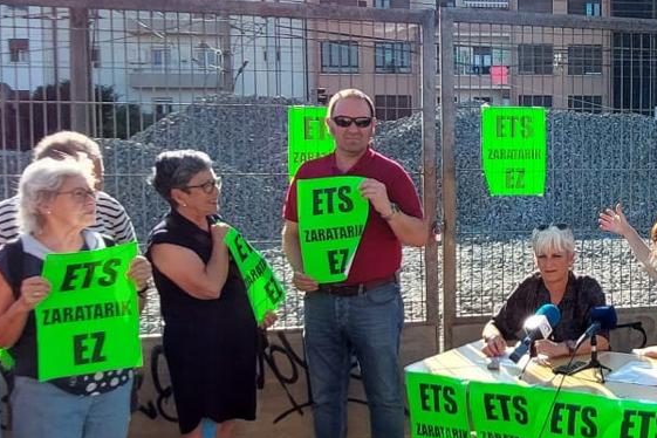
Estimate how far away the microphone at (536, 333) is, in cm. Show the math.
Opposite edges: (509, 357), (560, 310)
Real size across the line of sight ~ 32.0 cm
Size in pixels = sqrt((560 - 509)**2 + (357 - 310)**2) = 69 px
Focal length ~ 780 px
Distance = focal length * real size / size in pixels = 780 * 32.0 / 69 = 361.7 cm
